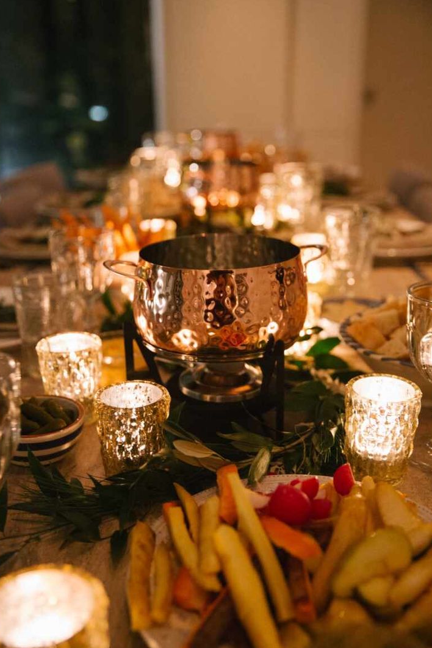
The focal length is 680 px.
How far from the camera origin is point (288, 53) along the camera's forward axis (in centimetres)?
543

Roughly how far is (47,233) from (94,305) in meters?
0.77

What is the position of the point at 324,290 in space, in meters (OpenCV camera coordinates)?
(0.27, -0.08, 1.67)

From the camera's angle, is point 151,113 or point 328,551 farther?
point 151,113

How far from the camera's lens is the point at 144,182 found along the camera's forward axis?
2395 mm

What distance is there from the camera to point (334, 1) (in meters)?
5.25

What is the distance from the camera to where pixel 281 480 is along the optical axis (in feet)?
2.56

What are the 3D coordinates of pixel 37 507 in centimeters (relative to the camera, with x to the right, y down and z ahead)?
(-20, 21, 77)

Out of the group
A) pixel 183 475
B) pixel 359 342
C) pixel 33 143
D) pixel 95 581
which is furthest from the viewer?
pixel 33 143

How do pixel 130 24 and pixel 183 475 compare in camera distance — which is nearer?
pixel 183 475

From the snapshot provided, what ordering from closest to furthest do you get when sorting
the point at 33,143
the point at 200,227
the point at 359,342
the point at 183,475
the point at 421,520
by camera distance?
the point at 421,520, the point at 183,475, the point at 359,342, the point at 200,227, the point at 33,143

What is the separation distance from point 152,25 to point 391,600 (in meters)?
5.46

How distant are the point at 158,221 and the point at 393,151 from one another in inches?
189

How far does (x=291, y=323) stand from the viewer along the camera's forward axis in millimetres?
918

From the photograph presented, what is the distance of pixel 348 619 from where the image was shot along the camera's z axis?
1.79 ft

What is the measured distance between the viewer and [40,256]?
1.95 meters

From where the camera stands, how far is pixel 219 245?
1.12 m

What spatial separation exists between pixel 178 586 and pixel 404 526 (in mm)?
217

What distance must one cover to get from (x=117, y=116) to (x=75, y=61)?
20.4 inches

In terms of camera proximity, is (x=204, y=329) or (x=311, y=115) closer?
(x=204, y=329)

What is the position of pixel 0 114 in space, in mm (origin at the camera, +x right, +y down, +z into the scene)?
(-1578, -1533, 4954)

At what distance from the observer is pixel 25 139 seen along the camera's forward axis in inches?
200

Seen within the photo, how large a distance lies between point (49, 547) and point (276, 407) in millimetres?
338
